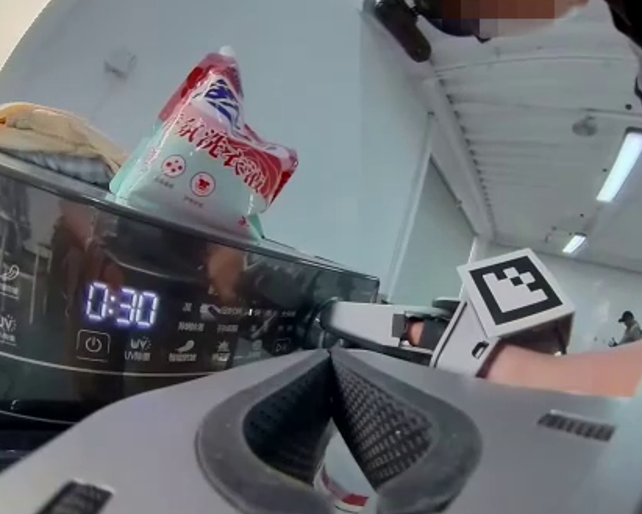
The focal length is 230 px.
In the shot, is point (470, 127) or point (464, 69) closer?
point (464, 69)

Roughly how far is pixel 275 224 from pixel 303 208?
0.569 ft

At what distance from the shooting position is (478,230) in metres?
4.176

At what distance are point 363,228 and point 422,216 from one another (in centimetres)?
119.4

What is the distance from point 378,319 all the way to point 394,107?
69.18 inches

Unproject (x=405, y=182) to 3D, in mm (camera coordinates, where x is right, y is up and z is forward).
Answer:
(671, 596, 1753)

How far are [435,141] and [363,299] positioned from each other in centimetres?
245.4

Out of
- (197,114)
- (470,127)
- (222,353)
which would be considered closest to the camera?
(222,353)

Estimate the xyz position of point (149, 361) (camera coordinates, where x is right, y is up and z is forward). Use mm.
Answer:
(-104, -65, 121)

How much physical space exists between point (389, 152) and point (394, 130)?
0.174 m

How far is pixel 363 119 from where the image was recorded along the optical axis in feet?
4.163

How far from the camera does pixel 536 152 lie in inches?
72.86

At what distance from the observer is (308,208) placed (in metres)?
1.149

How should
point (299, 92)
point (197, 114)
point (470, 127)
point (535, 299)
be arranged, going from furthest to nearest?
1. point (470, 127)
2. point (299, 92)
3. point (197, 114)
4. point (535, 299)

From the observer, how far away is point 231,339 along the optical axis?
0.161 meters

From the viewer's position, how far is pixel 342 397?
97 millimetres

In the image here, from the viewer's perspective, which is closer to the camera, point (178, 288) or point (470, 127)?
point (178, 288)

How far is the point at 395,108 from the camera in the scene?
1466 millimetres

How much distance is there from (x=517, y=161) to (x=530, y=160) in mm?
158

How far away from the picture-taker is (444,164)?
2.426 metres

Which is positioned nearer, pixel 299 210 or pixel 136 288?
pixel 136 288

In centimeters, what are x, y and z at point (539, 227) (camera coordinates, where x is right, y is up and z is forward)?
(410.8, 50.5, 343.0)

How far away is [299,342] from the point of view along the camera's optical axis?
8.24 inches
